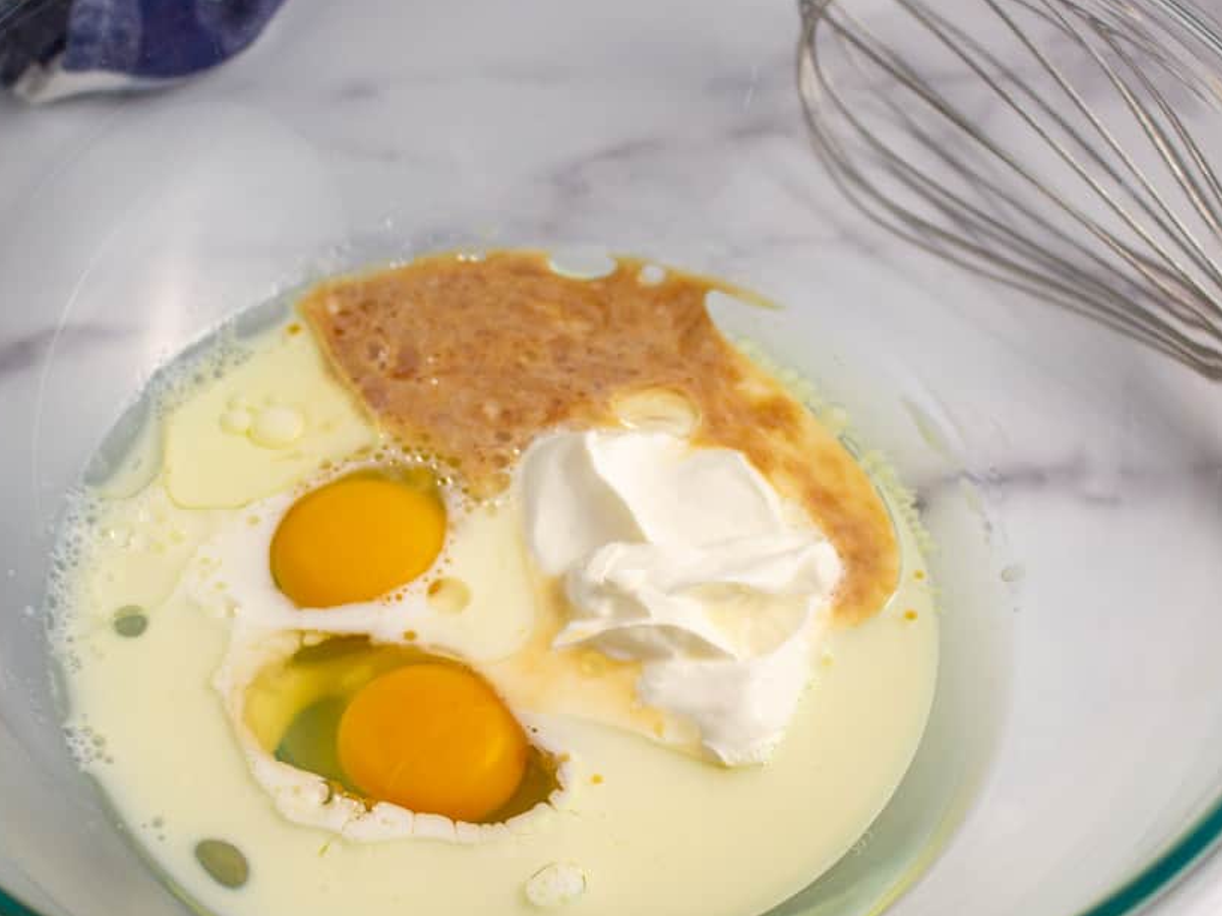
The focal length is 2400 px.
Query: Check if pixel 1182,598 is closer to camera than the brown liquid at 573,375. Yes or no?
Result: yes
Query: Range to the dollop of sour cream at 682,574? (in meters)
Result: Approximately 0.476 meters.
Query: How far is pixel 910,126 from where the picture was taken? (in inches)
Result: Looks like 20.7 inches.
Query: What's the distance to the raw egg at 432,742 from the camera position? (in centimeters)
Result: Depth: 46.4 centimeters.
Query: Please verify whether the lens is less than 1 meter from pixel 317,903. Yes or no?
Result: yes
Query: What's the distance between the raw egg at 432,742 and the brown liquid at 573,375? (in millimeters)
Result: About 103 millimeters apart.
